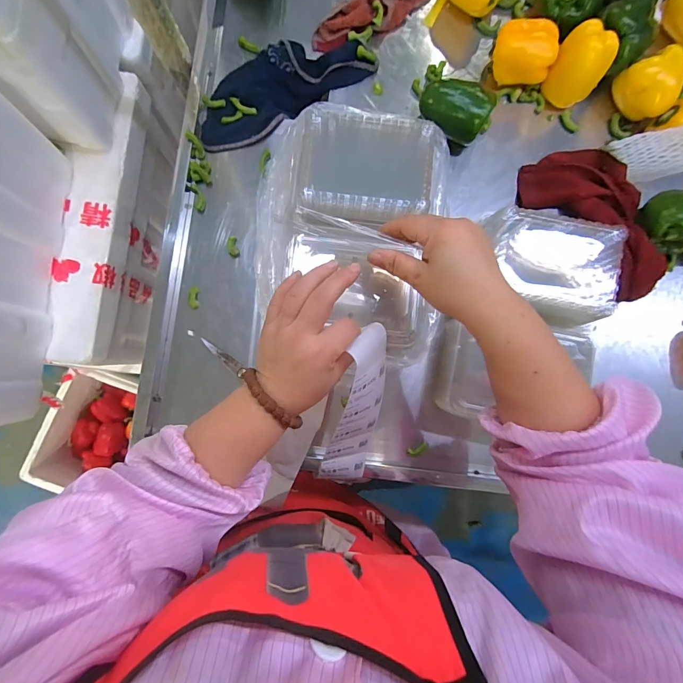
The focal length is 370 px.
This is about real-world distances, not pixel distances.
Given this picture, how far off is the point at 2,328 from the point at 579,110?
0.914 meters

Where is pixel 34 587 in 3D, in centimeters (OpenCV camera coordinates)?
(-19.2, 15.3, 23.2)

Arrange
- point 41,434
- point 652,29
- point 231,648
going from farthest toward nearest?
point 41,434
point 652,29
point 231,648

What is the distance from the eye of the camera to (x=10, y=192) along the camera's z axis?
0.495m

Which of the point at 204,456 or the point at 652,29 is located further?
the point at 652,29

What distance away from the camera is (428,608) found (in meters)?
0.231

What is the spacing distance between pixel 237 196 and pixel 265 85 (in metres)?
0.171

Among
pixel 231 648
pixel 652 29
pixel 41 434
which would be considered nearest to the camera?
pixel 231 648

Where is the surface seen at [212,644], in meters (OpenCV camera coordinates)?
(-0.064, 0.150, 0.186)

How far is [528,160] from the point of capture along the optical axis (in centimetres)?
56.7

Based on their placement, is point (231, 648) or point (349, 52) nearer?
point (231, 648)

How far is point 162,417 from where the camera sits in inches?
20.03

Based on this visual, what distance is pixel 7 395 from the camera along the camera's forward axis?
0.517m

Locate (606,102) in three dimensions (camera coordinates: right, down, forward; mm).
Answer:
(414, -374, 587)

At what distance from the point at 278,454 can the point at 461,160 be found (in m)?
0.499

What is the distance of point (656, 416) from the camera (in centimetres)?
27.4

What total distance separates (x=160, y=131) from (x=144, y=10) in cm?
36.0

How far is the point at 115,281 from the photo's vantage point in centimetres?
66.2

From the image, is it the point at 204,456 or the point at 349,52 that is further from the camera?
the point at 349,52

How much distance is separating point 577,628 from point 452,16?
76.6 cm

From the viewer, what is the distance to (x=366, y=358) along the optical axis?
0.346 metres

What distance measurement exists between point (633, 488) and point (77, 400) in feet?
4.098

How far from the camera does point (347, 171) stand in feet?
1.546
